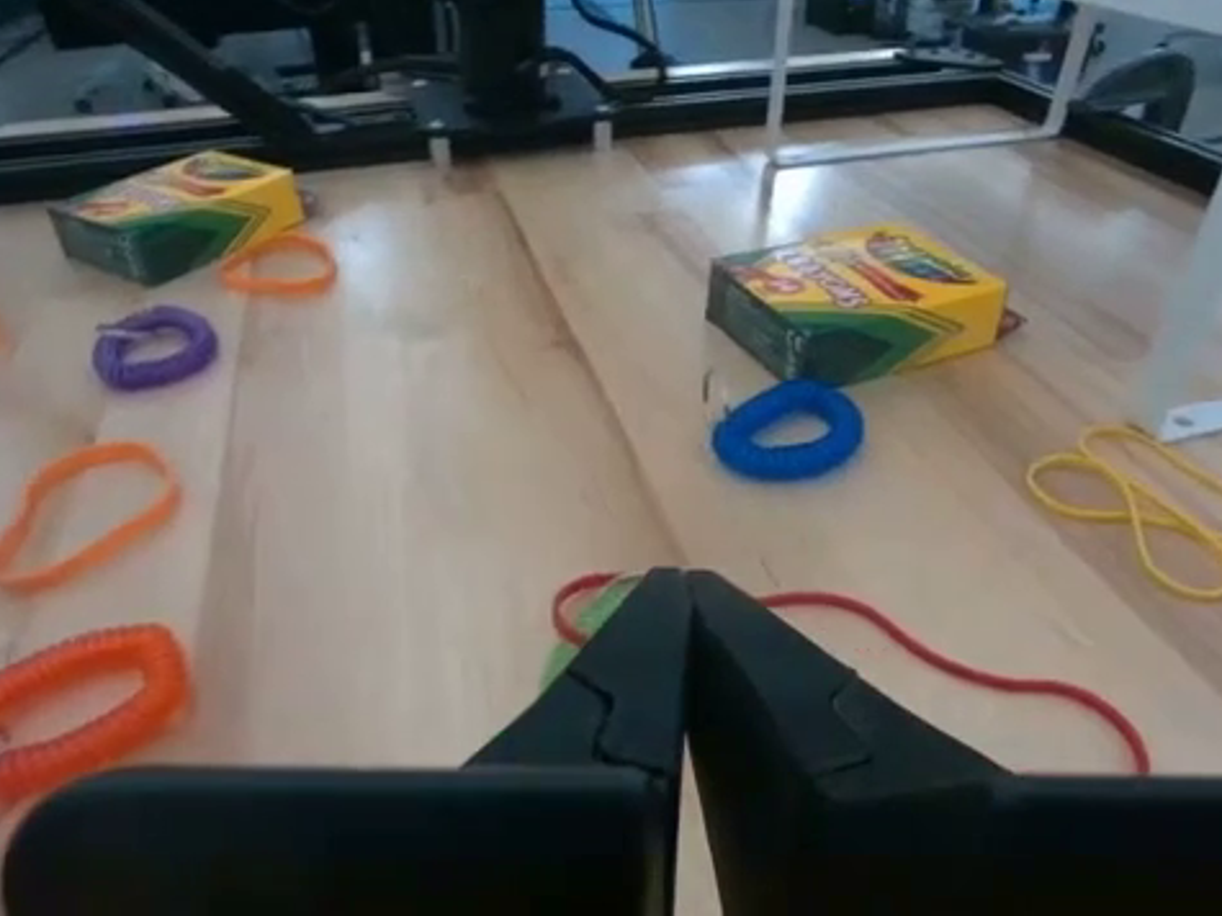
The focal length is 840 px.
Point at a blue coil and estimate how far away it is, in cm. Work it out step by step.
Position in the image: (791, 430)
Opposite edges: (713, 432), (863, 432)
Apparent size = 863 - 713 = 150 px
Physical size ≈ 5.1 cm
Distance from the camera = focal length × physical size / apparent size = 840 × 5.1 / 150 = 28.6 cm
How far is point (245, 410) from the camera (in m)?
0.314
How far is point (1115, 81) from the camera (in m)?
0.546
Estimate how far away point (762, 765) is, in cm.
6.8
